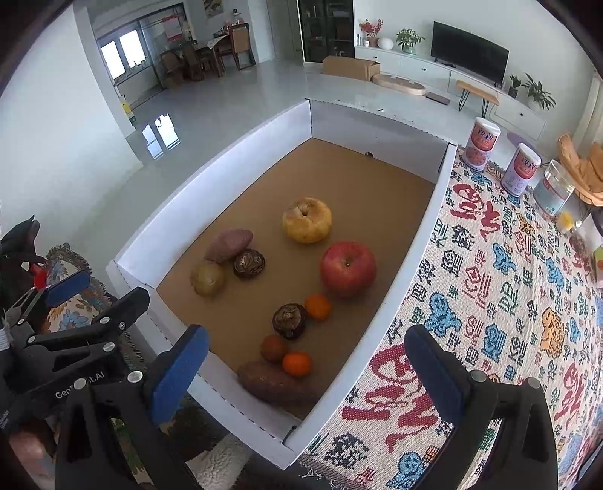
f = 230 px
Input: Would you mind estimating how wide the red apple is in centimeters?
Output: The true width of the red apple is 6.2 cm.
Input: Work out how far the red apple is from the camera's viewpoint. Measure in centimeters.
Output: The estimated depth of the red apple from the camera is 24.5 cm.
